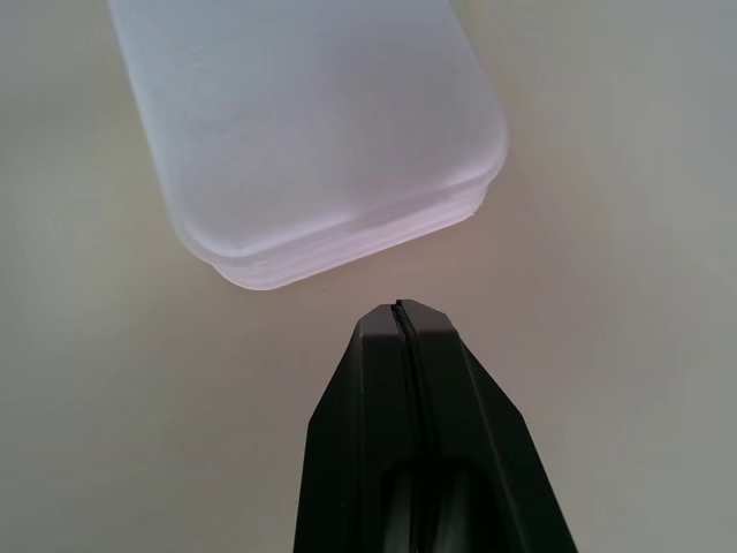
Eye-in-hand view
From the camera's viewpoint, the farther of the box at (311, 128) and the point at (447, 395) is the box at (311, 128).
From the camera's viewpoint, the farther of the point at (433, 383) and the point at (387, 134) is the point at (387, 134).
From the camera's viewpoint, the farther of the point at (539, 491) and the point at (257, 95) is the point at (257, 95).
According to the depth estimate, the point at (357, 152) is 0.105 m from the camera.
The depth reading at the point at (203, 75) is 0.107 m.
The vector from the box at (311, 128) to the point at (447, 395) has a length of 0.072 m.
